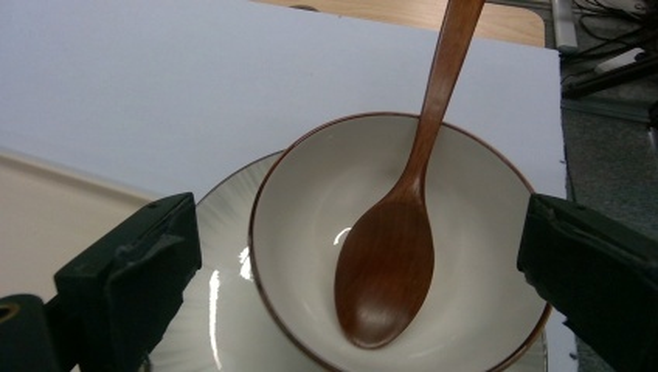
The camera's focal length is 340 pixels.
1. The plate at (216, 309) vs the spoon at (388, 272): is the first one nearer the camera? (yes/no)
no
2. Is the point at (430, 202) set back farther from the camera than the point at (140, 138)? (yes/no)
no
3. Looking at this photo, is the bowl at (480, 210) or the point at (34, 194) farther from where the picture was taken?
the point at (34, 194)
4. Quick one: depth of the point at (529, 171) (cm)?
about 23 cm
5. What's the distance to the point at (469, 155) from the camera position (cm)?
about 15 cm
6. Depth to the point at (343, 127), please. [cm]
about 16 cm
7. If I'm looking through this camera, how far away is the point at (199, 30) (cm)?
about 32 cm
